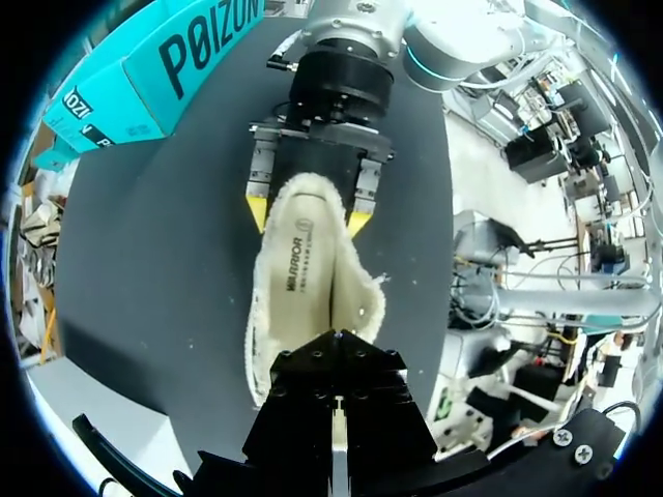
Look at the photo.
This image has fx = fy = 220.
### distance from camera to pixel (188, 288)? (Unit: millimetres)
195

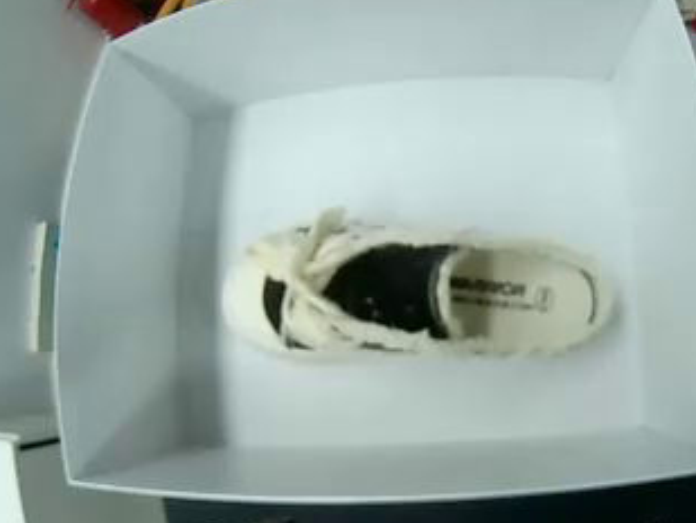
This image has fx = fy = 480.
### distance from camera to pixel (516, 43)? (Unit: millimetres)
317

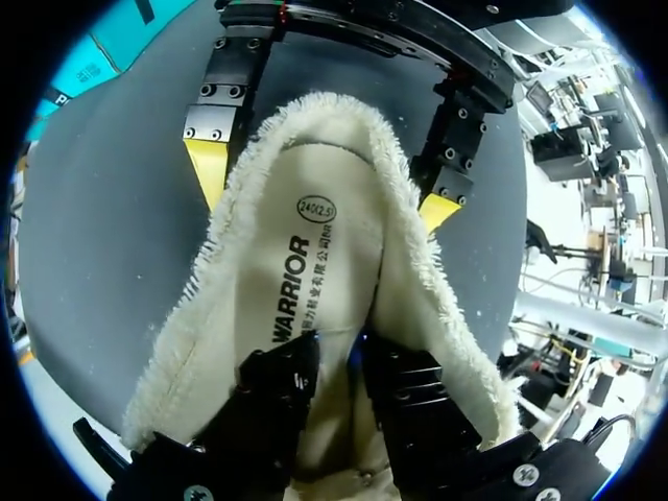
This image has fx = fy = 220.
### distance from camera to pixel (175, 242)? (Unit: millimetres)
97

